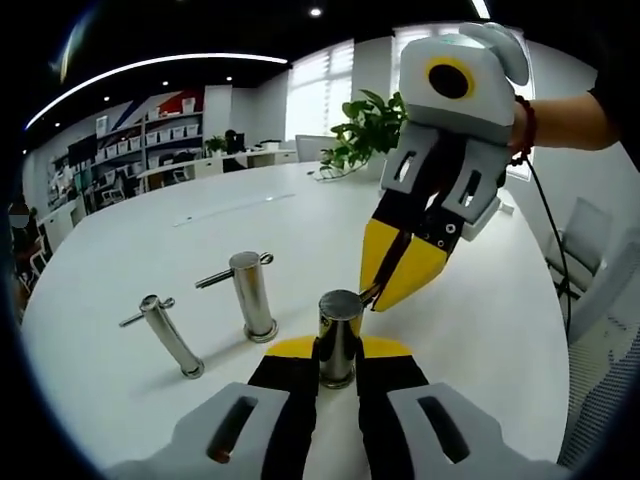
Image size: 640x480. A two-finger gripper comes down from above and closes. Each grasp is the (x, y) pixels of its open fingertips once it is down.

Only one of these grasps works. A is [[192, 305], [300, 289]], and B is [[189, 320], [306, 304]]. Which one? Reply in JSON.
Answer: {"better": "A", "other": "blocked"}

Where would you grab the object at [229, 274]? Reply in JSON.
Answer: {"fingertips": [[194, 299], [312, 296]]}

